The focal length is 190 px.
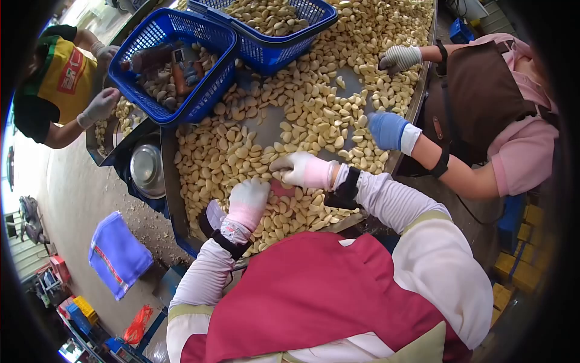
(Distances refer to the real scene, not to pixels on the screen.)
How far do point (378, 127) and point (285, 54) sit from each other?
0.846 ft

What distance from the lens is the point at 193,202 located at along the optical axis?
464 millimetres

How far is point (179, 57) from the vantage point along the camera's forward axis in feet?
1.148

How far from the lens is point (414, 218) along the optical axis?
0.867ft

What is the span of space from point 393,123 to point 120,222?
169.2 centimetres

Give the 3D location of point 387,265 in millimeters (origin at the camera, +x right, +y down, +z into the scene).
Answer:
(108, 89, 156)

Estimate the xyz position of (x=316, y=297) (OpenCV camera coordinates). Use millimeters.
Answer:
(32, 116, 154)

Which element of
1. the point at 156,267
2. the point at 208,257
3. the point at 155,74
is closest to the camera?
the point at 208,257

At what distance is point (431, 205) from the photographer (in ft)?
0.817

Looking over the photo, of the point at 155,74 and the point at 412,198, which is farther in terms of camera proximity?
the point at 155,74

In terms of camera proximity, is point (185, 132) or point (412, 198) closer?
point (412, 198)

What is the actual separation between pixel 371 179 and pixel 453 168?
0.197 m

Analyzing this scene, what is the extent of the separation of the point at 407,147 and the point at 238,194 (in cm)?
37.7

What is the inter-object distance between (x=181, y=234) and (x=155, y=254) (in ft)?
4.163

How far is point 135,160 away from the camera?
15.81 inches

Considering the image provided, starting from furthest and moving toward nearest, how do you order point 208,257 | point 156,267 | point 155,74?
1. point 156,267
2. point 155,74
3. point 208,257

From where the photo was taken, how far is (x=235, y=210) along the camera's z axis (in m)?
0.379

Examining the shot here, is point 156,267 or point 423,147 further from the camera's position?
point 156,267

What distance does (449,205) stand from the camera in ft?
4.588

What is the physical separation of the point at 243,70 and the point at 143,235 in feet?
5.223

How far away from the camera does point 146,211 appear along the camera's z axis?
1211 millimetres

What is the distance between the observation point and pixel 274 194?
47.3 cm

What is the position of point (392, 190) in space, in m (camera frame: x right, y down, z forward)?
(0.193, 0.019, 0.291)
